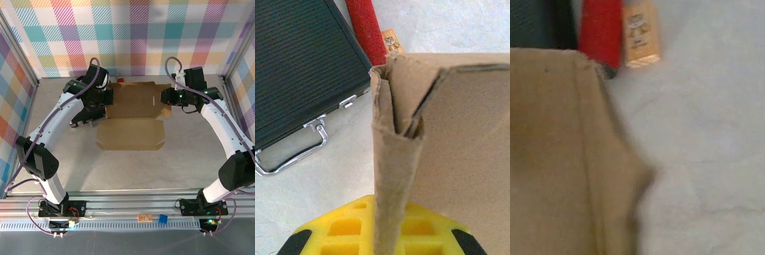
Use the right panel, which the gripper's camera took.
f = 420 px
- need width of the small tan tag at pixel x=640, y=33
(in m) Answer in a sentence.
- The width across the small tan tag at pixel x=640, y=33 works out to 0.034 metres.
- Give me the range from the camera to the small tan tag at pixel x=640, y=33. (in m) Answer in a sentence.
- The small tan tag at pixel x=640, y=33 appears at a camera distance of 0.385 metres.
